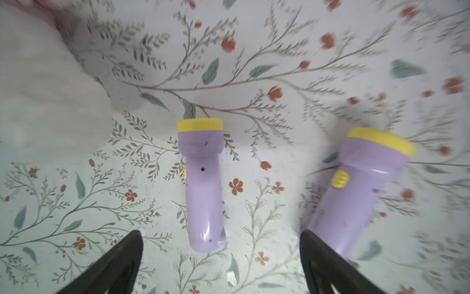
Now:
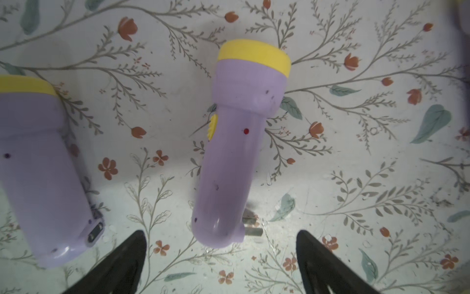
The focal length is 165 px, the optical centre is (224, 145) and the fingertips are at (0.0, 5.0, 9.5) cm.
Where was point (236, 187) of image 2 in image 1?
[358, 229]
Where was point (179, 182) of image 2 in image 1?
[288, 209]
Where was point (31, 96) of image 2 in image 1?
[217, 133]
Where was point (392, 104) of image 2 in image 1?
out of view
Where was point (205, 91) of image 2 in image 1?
[324, 148]
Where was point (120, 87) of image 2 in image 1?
[259, 131]
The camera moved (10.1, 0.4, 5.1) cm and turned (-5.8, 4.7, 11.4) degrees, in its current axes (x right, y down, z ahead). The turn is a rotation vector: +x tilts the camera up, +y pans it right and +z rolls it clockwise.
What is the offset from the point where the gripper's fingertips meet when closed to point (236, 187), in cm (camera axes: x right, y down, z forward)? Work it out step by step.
Same point in image 1: (358, 229)
Lens distortion: small
Without the rotation = (358, 229) rotated by (5.8, -4.7, -11.4) degrees = (344, 181)
Parallax in x = 344 - 236 = 108 px
Pixels from centre = 344 - 224 = 120 px
Depth = (focal length × move right - pixels from centre × move ahead) / parallax = (165 × 10.1 - 120 × 5.1) / 108 = (1666.5 - 612) / 108 = 1054.5 / 108 = 9.8 cm
Right of the camera ≈ 0.8 cm
Down from the camera ≈ 2.3 cm
From the fingertips = (right, down, depth) - fingertips = (0.8, 2.3, 9.8) - (0.0, 5.0, 9.5) = (0.8, -2.7, 0.3) cm
Would closing now pinch that exact spot? no
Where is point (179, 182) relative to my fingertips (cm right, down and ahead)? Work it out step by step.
Same point in image 1: (288, 209)
Lens distortion: small
Without the rotation = (288, 209) rotated by (5.8, -4.7, -11.4) degrees = (280, 177)
Parallax in x = 280 - 179 = 101 px
Pixels from centre = 280 - 224 = 56 px
Depth = (focal length × move right - pixels from centre × move ahead) / parallax = (165 × 10.1 - 56 × 5.1) / 101 = (1666.5 - 285.6) / 101 = 1380.9 / 101 = 13.7 cm
Right of the camera ≈ -3.7 cm
Down from the camera ≈ 2.8 cm
From the fingertips = (right, down, depth) - fingertips = (-3.7, 2.8, 13.7) - (0.0, 5.0, 9.5) = (-3.7, -2.2, 4.2) cm
Would closing now pinch that exact spot? no
